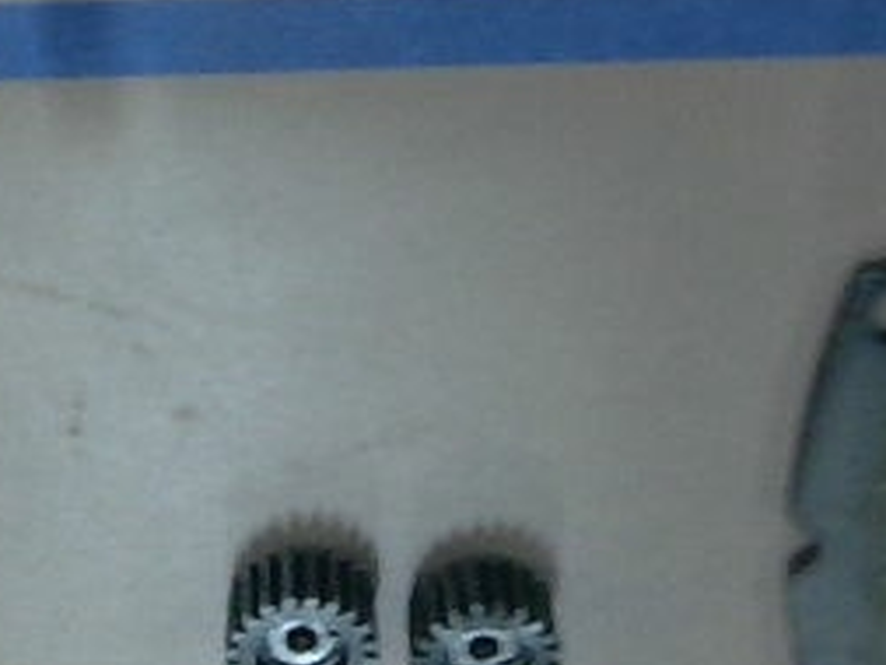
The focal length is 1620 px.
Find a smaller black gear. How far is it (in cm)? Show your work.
Location: (485, 628)
Endpoints: (411, 635), (558, 635)
Apparent size = 558 − 411 = 147 px
Physical size ≈ 2.0 cm
Distance = focal length × physical size / apparent size = 1620 × 2.0 / 147 = 22.0 cm
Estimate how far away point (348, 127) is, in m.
0.20
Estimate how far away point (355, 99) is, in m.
0.20
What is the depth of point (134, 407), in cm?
21.8
